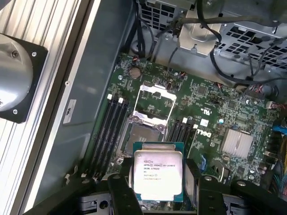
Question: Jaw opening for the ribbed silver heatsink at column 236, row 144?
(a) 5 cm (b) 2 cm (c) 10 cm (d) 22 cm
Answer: (a) 5 cm

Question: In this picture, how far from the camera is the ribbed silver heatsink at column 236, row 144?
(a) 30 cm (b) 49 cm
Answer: (a) 30 cm

